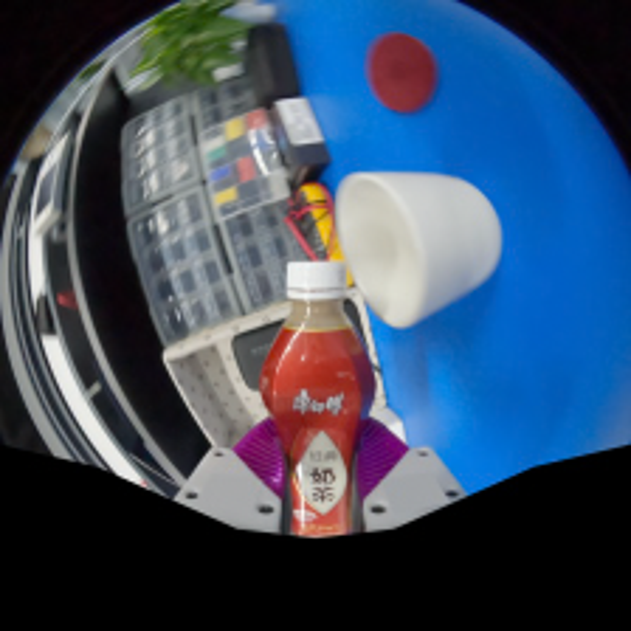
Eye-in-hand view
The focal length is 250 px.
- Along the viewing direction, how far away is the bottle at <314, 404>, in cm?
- 9.7 cm.
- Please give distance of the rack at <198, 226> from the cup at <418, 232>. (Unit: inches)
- 16.9 in.
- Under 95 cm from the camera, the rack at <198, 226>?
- Yep.
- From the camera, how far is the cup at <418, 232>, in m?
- 0.087 m.
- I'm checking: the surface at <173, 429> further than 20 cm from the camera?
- Yep.
